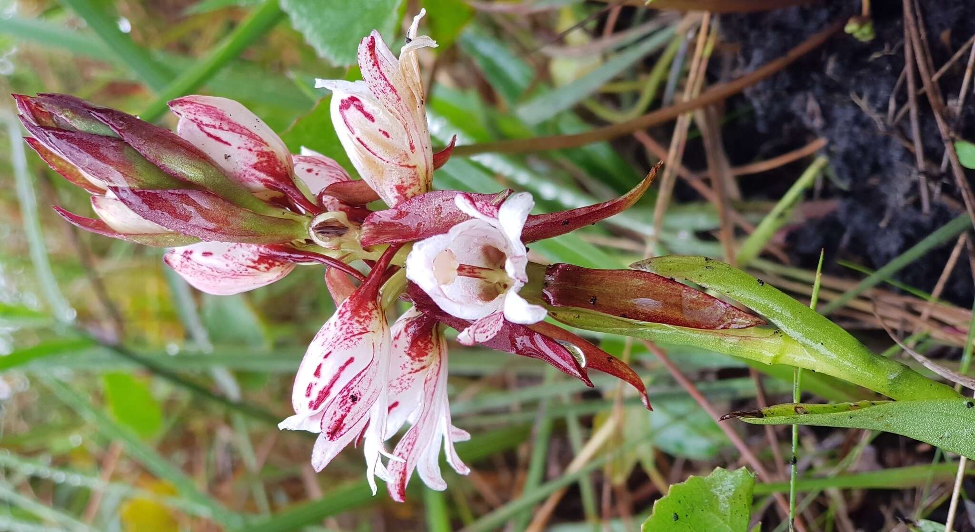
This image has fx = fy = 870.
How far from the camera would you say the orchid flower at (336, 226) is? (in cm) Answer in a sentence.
The orchid flower at (336, 226) has a depth from the camera of 10 centimeters.
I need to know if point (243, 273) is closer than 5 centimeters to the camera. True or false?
False.
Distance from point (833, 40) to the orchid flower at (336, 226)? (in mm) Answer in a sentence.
The straight-line distance between the orchid flower at (336, 226) and point (833, 40) is 87 millimeters.
